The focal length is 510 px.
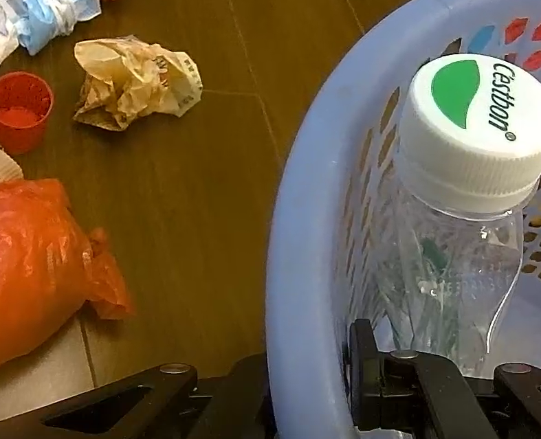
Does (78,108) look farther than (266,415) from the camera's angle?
Yes

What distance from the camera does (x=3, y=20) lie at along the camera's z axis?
8.29 inches

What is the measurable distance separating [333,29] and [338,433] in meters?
0.428

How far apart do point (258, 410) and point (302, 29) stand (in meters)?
0.394

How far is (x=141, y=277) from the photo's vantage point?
243 mm

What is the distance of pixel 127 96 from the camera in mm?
231

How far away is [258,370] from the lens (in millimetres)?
89

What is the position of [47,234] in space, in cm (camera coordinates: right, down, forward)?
(-7.9, 0.6, 16.4)

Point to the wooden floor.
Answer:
(217, 157)

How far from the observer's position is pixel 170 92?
10.46 inches

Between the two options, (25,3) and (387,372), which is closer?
(387,372)

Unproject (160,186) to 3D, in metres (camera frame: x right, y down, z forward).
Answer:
(-0.060, -0.017, 0.268)

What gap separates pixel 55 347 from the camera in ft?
0.657

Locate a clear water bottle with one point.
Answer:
[452, 253]

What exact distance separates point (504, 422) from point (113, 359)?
0.186 meters

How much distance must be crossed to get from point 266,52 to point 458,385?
0.343 meters

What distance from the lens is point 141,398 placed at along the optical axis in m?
0.078

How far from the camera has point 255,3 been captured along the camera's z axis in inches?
15.52
